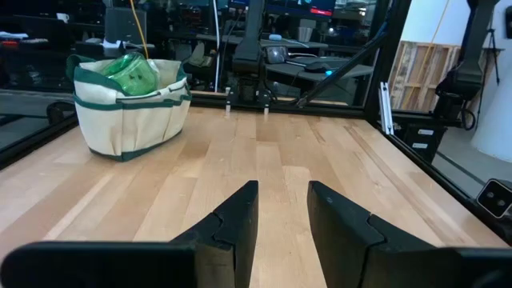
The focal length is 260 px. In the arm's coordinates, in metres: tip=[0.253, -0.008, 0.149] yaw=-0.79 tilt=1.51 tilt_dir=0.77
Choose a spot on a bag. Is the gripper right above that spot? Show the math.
Bag: pixel (129, 123)
Where the gripper would land: below the picture
Offset right in the picture ≈ -0.211 m
Offset up in the picture ≈ 0.302 m
Picture right, in the arm's axes = (cos(yaw), sin(yaw)) = (cos(-0.79), sin(-0.79)) = (0.704, -0.710)
Picture up, in the arm's axes = (-sin(yaw), cos(yaw)) = (0.710, 0.704)
Move = offset right * picture right + offset up * picture up = -0.211 * (0.704, -0.710) + 0.302 * (0.710, 0.704) = (0.066, 0.362) m
Target = tip + move = (0.253, -0.008) + (0.066, 0.362) = (0.319, 0.354) m
Distance to move = sqrt(0.066^2 + 0.362^2) = 0.368 m
Lined up (within 0.02 m)? 0.368 >= 0.02, so no
